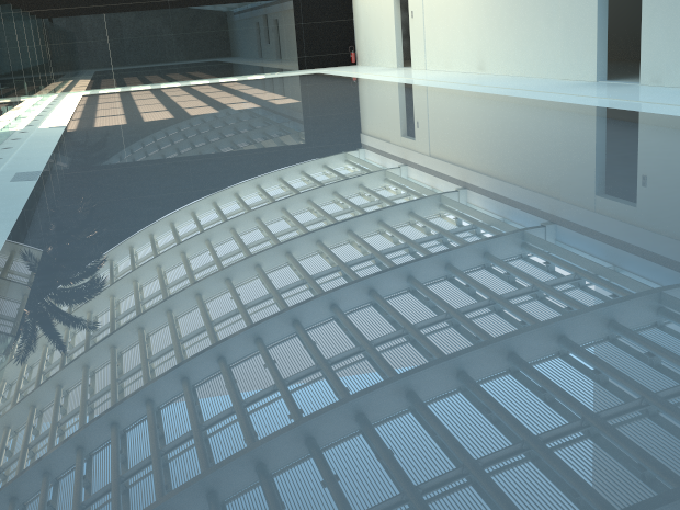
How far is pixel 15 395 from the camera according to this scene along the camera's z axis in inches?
177

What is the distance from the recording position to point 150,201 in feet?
32.7

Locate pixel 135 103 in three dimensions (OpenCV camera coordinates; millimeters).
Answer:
(-5685, -4143, 27248)

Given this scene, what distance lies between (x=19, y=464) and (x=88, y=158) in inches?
443

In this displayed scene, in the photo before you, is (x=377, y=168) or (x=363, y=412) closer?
(x=363, y=412)

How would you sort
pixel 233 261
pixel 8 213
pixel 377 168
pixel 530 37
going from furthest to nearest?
pixel 530 37 → pixel 377 168 → pixel 8 213 → pixel 233 261

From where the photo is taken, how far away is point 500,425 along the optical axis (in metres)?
3.72

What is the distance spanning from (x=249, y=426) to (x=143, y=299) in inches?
93.4

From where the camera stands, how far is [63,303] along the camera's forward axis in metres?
6.15

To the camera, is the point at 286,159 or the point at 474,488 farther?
the point at 286,159

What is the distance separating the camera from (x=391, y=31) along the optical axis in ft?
114

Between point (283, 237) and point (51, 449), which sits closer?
point (51, 449)

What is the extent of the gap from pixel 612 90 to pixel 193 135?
7.68 m

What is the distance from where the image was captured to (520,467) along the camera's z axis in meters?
3.34

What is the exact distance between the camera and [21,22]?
2614 centimetres

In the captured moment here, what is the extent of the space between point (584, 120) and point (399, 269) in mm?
8589

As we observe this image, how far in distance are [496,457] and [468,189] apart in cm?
590

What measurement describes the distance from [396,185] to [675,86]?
32.4ft

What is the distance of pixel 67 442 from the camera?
3883 mm

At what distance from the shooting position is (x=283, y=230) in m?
7.89

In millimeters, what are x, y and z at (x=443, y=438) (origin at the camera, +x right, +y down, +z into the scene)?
(400, 706, 3636)

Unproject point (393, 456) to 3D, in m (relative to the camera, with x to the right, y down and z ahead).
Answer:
(0.20, 0.75, 3.51)

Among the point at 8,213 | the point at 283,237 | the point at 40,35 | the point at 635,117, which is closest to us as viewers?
the point at 283,237
